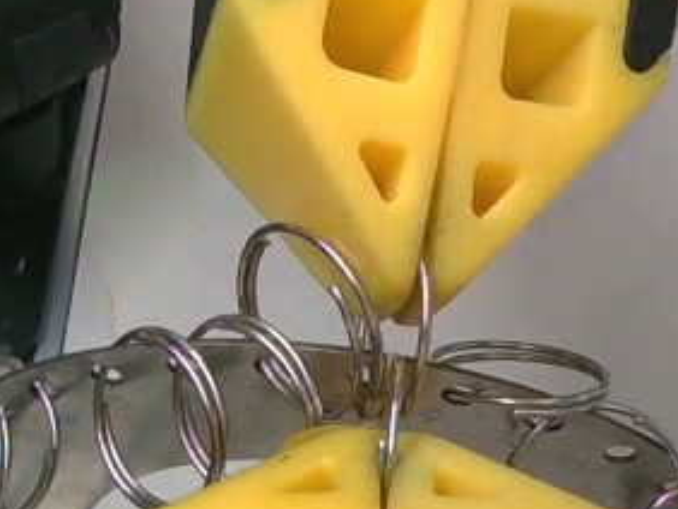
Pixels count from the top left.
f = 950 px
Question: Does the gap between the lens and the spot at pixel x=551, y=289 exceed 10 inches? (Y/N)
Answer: Y

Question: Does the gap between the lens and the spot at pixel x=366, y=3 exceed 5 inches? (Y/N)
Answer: N

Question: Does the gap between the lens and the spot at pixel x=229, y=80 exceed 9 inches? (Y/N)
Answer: N

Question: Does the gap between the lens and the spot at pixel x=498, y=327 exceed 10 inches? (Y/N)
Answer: Y

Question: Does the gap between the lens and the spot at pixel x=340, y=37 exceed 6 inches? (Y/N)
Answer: N

